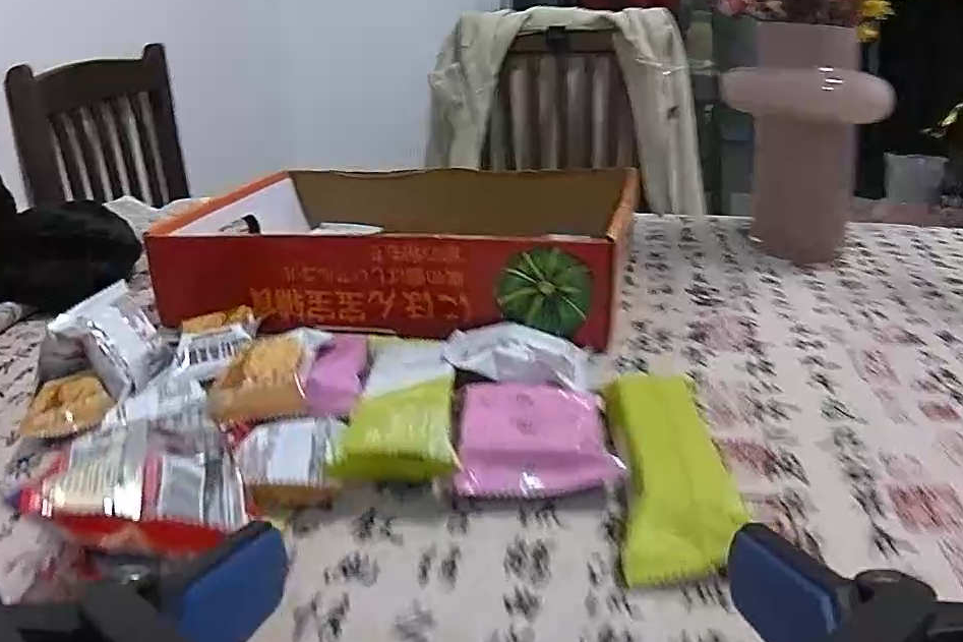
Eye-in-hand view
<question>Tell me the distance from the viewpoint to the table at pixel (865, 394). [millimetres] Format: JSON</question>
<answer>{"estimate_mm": 387}</answer>
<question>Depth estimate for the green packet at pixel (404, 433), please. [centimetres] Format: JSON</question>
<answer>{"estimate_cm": 31.3}</answer>
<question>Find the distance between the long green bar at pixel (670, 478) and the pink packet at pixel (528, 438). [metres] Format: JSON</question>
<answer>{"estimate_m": 0.065}</answer>
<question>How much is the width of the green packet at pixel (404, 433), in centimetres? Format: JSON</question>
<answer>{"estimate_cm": 4.7}</answer>
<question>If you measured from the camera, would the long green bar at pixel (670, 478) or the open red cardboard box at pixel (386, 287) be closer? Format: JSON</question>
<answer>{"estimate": "long green bar"}</answer>
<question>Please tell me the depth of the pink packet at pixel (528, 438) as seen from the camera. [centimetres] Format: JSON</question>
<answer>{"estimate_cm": 32.1}</answer>
